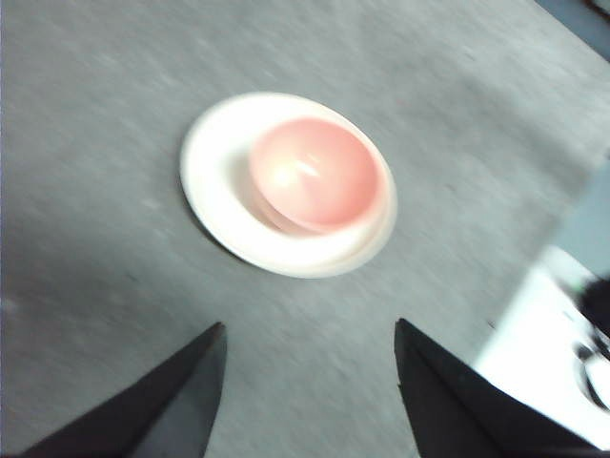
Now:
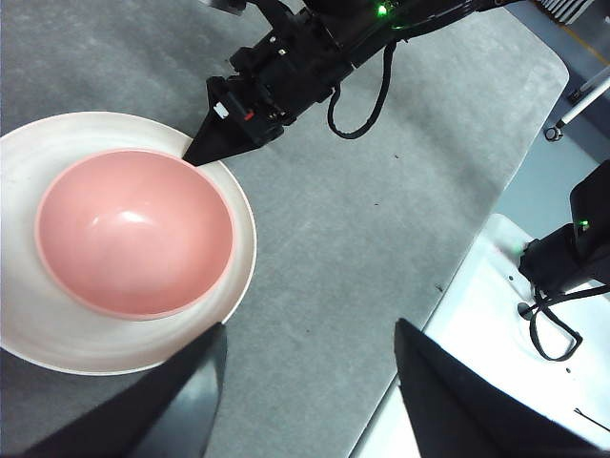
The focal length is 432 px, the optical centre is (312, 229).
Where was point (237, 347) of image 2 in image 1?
[287, 373]
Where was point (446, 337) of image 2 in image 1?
[497, 376]
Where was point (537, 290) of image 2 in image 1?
[596, 332]
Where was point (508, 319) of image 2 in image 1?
[564, 361]
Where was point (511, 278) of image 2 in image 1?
[570, 317]
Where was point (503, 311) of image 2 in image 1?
[560, 352]
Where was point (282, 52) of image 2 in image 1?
moved
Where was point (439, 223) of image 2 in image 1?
[494, 257]
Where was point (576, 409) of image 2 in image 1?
out of view
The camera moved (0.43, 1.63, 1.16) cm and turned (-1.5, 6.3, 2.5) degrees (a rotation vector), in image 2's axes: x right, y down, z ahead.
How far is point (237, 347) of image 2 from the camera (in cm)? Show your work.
Match in image 1: (287, 373)
Lens distortion: small
Corrected for the turn = (287, 373) rotated by (1.5, -6.3, -2.5) degrees = (245, 364)
Parallax in y = 364 - 347 = 17 px
Pixels from centre = 364 - 229 = 135 px
Depth = (focal length * move down - pixels from centre * move ahead) / parallax = (432 * 1.63 - 135 * 1.16) / 17 = (704.16 - 156.6) / 17 = 547.56 / 17 = 32.2 cm
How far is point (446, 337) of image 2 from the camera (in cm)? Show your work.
Match in image 1: (497, 376)
Lens distortion: small
Corrected for the turn = (497, 376) rotated by (1.5, -6.3, -2.5) degrees = (447, 351)
Parallax in y = 351 - 337 = 14 px
Pixels from centre = 351 - 229 = 122 px
Depth = (focal length * move down - pixels from centre * move ahead) / parallax = (432 * 1.63 - 122 * 1.16) / 14 = (704.16 - 141.52) / 14 = 562.64 / 14 = 40.2 cm
